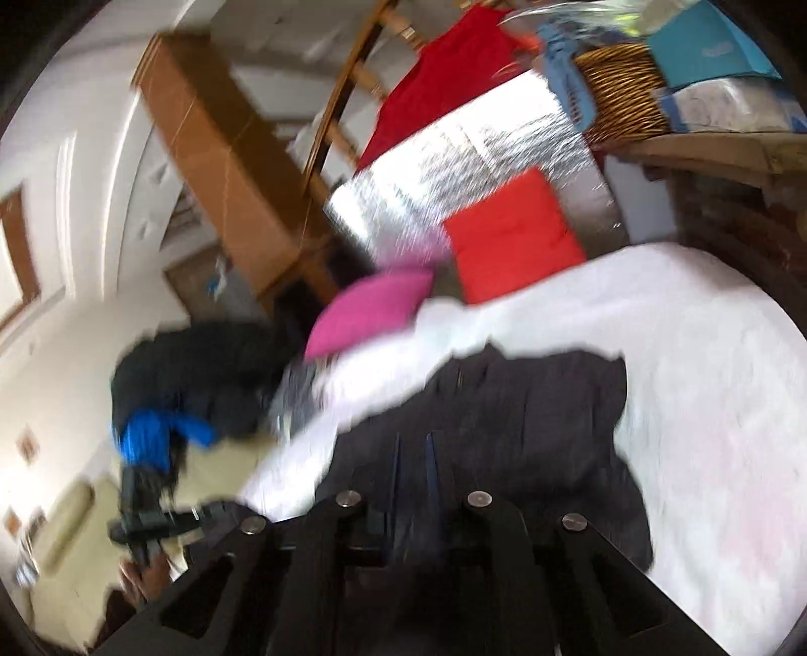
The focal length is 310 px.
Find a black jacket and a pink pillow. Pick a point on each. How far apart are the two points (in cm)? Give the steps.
Black jacket: pixel (528, 424), depth ≈ 34.8 cm
Pink pillow: pixel (377, 306), depth ≈ 86.9 cm
Gap across the image ≈ 32.1 cm
Depth gap = 86.9 - 34.8 = 52.1 cm
Total distance = √(gap across the image² + depth gap²) = √(32.1² + 52.1²) = 61.2 cm
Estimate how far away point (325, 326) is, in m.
0.944
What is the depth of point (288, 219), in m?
1.108
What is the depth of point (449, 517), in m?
0.079
